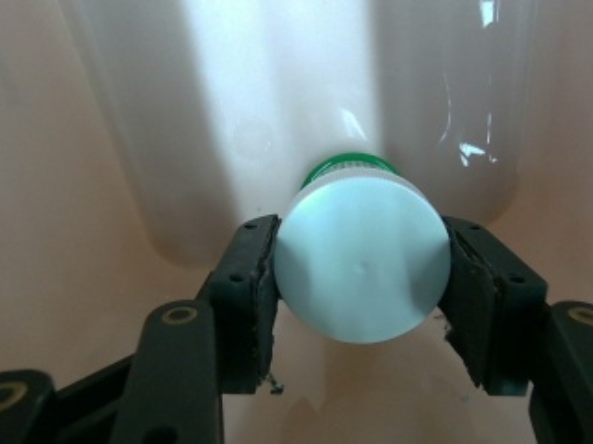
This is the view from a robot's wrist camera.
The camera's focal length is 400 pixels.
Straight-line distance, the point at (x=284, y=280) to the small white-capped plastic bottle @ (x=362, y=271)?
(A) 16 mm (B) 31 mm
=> A
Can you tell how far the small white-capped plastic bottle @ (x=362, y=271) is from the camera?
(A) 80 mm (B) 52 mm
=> A
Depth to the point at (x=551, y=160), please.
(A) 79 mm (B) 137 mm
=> B
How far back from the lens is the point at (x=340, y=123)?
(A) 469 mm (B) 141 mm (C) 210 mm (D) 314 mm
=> B
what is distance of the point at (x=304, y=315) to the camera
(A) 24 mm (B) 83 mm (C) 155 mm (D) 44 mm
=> B
